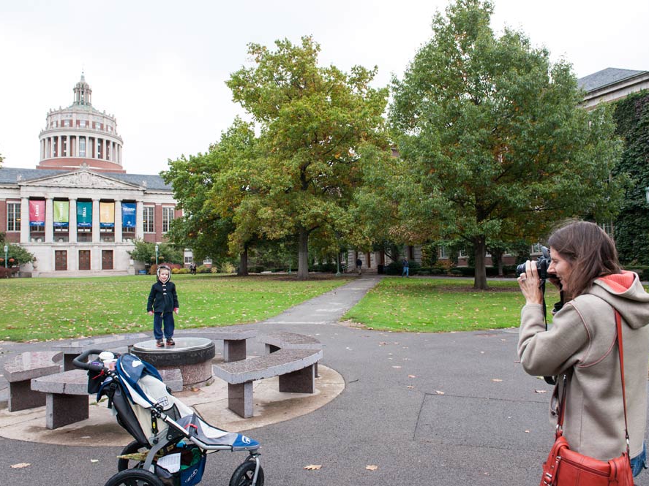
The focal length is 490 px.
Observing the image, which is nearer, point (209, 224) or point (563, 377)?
point (563, 377)

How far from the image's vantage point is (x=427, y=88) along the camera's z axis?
2412 cm

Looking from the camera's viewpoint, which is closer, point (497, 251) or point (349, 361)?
point (349, 361)

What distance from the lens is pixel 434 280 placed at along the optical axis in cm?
3355

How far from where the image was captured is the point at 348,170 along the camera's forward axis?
34684mm

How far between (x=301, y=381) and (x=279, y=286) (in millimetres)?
21169

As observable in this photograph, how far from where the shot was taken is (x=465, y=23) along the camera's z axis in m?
23.7

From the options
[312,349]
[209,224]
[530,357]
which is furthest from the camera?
[209,224]

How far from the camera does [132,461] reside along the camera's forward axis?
418cm

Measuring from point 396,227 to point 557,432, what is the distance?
85.5 feet

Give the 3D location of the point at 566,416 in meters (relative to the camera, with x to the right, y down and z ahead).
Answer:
(1.06, 0.76, 2.16)

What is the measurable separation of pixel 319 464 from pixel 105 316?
12153 millimetres

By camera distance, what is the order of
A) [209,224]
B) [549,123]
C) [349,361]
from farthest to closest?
[209,224]
[549,123]
[349,361]

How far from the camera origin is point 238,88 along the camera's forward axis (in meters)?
37.7

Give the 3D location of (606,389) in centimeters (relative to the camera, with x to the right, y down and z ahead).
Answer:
(114, 59, 201)

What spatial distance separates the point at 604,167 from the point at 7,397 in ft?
69.7

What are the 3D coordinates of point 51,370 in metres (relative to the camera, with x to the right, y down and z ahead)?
(-3.22, 1.50, 5.76)

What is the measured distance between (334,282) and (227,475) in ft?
90.1

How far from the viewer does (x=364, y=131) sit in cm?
3292

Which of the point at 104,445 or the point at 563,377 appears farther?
the point at 104,445

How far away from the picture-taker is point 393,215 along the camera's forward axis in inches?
938

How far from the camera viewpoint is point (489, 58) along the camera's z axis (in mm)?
21496

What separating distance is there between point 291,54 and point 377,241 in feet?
54.9
